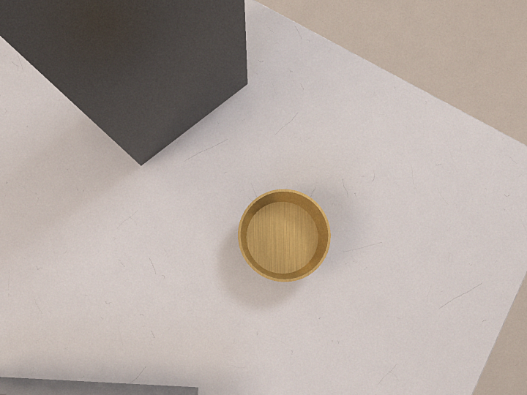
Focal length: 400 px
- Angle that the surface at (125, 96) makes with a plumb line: 0 deg
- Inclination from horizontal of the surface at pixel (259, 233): 0 deg
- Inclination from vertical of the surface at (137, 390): 0 deg
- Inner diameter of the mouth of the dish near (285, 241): 0.06 m
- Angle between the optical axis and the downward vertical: 10 deg
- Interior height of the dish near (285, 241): 0.02 m
